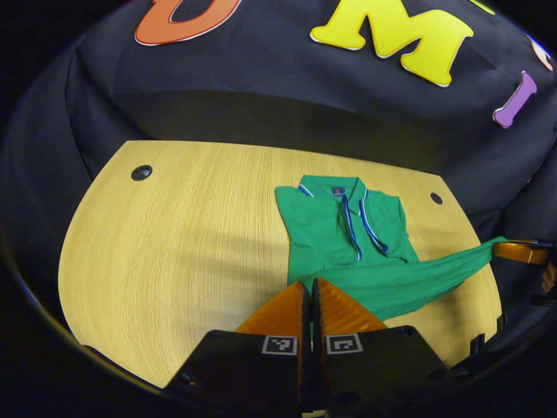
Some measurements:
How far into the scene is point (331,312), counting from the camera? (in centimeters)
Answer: roughly 9.2 centimeters
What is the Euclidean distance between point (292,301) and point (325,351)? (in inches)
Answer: roughly 2.3 inches
